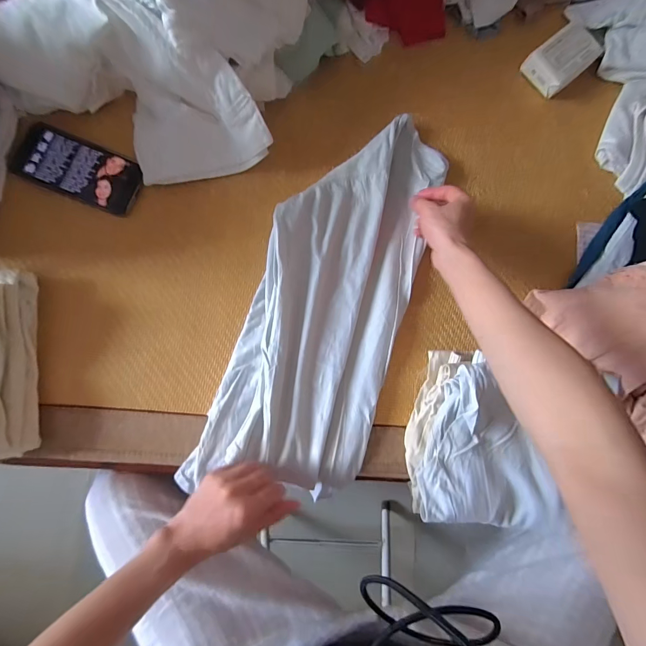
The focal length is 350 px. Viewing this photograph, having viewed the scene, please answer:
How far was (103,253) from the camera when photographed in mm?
429

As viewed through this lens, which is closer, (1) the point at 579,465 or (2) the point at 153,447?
(1) the point at 579,465

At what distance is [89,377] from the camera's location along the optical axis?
40.8 centimetres

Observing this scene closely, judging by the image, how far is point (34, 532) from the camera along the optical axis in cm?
106.2

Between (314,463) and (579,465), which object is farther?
(314,463)

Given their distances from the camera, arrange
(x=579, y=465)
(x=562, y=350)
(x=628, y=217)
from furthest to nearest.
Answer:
1. (x=628, y=217)
2. (x=562, y=350)
3. (x=579, y=465)

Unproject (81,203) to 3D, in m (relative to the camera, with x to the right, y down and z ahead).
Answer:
(-0.295, -0.146, 0.428)

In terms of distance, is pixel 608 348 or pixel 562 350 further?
pixel 608 348

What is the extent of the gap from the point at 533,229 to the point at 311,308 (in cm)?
34.0

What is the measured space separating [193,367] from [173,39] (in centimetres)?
34.9

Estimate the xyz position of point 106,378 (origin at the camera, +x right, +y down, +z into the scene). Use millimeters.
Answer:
(-254, 65, 409)

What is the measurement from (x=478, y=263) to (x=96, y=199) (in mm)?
446

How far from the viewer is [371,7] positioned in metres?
0.48

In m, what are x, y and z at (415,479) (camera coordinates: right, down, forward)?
(0.110, 0.188, 0.418)

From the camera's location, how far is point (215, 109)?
41.6 cm

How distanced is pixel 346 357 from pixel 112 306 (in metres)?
0.29

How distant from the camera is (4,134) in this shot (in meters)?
0.41

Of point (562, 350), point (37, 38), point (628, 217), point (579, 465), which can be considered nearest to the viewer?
point (579, 465)

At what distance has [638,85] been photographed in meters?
0.52

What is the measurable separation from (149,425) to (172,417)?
0.088ft

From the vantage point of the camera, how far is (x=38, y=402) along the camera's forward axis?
0.39 m

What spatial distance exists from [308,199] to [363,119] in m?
0.15

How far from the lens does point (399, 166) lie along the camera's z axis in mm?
475
